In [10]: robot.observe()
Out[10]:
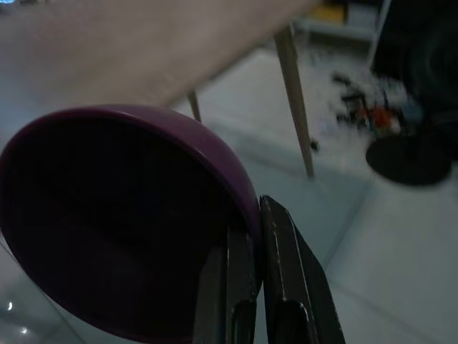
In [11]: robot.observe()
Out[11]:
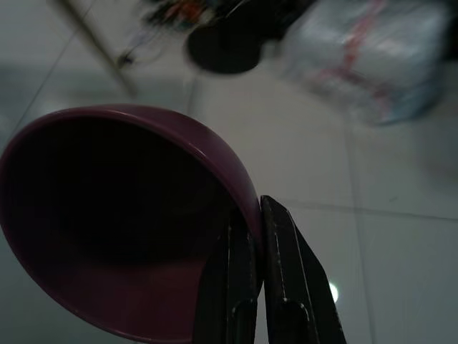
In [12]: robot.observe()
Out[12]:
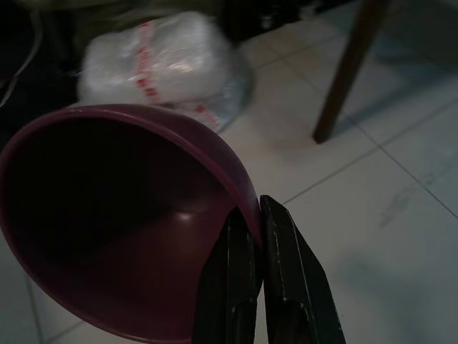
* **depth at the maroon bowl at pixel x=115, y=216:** 13.5 centimetres.
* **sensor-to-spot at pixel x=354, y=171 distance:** 88.1 centimetres.
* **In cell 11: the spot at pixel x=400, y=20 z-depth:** 84.4 centimetres.
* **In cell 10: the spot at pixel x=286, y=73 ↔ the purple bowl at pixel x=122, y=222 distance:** 74.1 centimetres.
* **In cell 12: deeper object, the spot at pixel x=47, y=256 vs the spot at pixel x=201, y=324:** The spot at pixel x=47, y=256.
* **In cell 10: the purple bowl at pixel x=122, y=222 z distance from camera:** 14.4 centimetres.
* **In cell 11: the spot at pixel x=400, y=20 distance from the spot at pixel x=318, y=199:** 56.8 centimetres.
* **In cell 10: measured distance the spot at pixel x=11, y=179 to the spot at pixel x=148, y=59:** 41.1 centimetres.
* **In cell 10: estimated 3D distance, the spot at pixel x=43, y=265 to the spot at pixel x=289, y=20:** 50.8 centimetres.
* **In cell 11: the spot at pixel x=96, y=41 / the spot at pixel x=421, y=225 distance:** 102.3 centimetres.
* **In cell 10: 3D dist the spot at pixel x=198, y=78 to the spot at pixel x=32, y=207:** 31.9 centimetres.
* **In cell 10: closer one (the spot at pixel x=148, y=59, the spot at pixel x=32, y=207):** The spot at pixel x=32, y=207.
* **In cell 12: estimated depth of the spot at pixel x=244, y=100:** 103.9 centimetres.
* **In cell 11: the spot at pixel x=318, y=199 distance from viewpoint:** 82.9 centimetres.
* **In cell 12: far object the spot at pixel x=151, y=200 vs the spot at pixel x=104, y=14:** The spot at pixel x=104, y=14.
